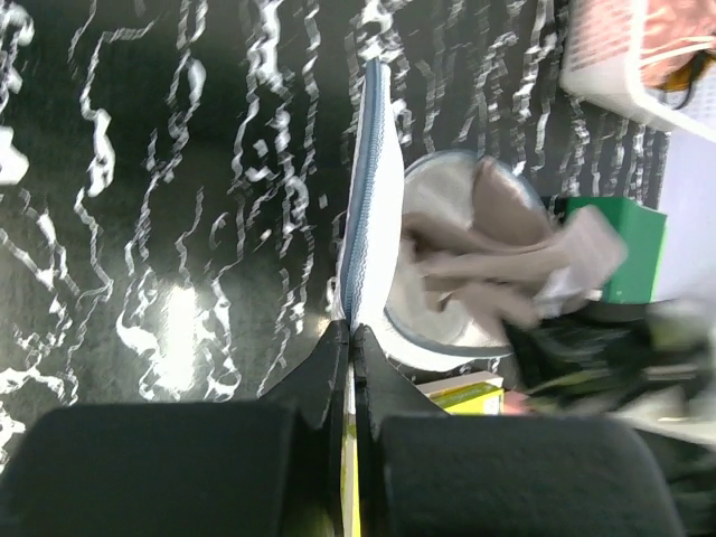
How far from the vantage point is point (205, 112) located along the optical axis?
31.5cm

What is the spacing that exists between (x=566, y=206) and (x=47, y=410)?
1.937 ft

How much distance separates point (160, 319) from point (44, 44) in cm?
18.6

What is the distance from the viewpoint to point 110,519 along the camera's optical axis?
0.03m

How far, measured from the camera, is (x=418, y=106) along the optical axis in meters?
0.42

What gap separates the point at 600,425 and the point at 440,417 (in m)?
0.01

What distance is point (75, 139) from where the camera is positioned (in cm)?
27.4

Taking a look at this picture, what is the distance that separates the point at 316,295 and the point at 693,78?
0.56m

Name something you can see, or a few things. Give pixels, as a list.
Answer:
- laundry bag [373,190]

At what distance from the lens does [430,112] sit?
0.43 meters

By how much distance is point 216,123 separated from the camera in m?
0.32

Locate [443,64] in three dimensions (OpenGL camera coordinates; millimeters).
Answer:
(84, 208, -432)

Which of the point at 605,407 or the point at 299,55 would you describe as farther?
the point at 299,55

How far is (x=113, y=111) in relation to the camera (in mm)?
283

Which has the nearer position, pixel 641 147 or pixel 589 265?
pixel 589 265

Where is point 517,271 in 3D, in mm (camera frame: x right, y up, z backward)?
(100, 1, -277)

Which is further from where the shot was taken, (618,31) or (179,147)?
(618,31)

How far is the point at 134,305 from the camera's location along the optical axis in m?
0.31
